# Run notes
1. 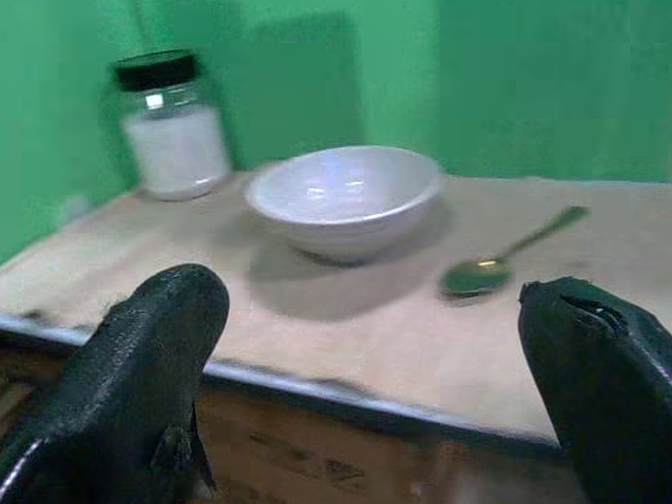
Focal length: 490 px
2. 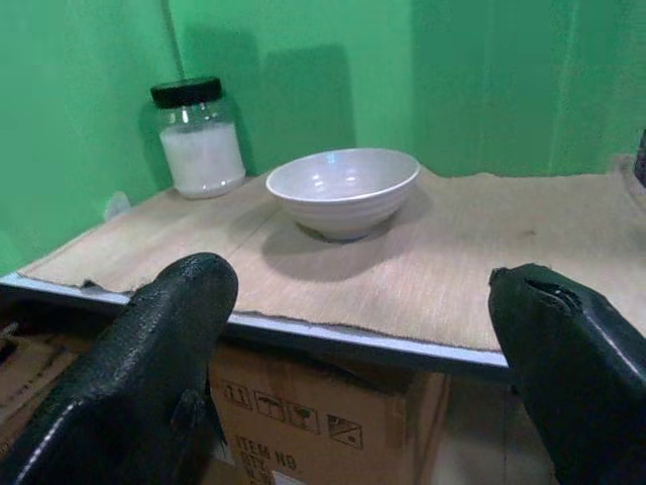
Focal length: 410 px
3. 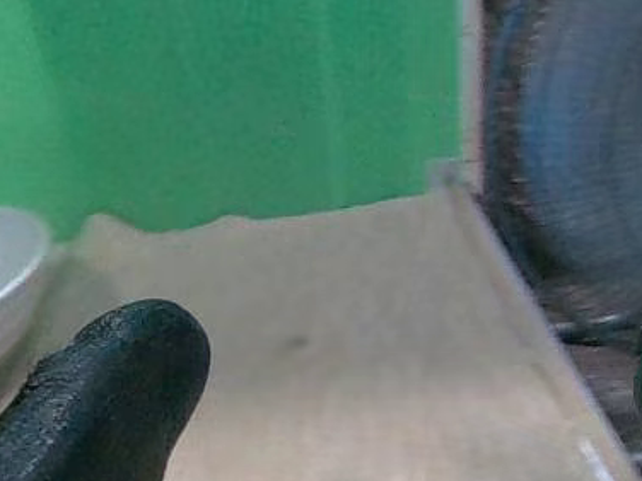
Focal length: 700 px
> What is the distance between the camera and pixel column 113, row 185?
The camera is 0.450 metres from pixel column 113, row 185.
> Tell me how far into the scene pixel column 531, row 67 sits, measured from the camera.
The depth is 0.554 metres.
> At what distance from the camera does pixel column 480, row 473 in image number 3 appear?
The camera is 0.240 metres from pixel column 480, row 473 in image number 3.
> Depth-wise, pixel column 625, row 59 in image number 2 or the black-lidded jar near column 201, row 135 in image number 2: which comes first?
Pixel column 625, row 59 in image number 2 is closest.
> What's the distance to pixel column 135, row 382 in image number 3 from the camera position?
About 0.079 metres.
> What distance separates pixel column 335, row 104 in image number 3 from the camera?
I'd say 0.430 metres.
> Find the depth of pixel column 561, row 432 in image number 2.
Maybe 0.073 metres.
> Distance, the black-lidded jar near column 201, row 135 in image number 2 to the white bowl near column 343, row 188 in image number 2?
~0.216 metres
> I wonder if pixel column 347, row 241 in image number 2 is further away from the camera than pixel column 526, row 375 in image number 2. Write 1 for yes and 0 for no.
1
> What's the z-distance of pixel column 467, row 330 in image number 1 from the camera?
I'd estimate 0.325 metres.
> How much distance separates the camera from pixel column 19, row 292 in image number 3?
Roughly 0.276 metres.
